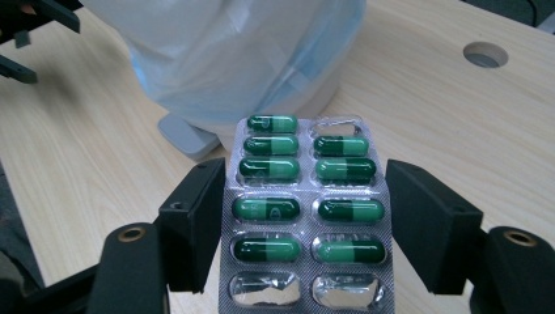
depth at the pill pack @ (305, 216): 8.3 cm
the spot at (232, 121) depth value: 22.7 cm
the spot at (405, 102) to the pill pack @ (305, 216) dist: 28.0 cm
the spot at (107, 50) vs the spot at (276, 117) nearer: the spot at (276, 117)
